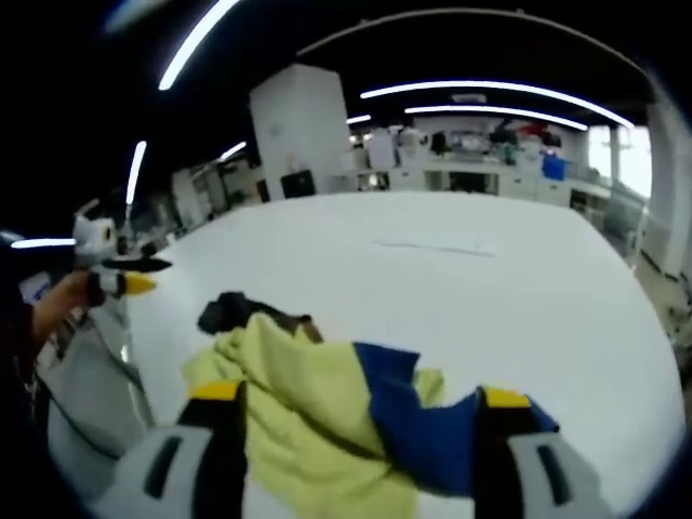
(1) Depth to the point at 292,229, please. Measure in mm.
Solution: Approximately 767 millimetres.
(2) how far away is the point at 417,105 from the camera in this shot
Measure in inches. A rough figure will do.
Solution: 189 inches.
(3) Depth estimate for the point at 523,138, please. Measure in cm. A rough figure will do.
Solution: About 388 centimetres.
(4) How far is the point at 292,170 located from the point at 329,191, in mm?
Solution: Just about 587 millimetres.
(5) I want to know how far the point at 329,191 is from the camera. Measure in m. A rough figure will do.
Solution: About 2.88 metres from the camera.
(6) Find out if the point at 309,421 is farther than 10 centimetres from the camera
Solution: yes
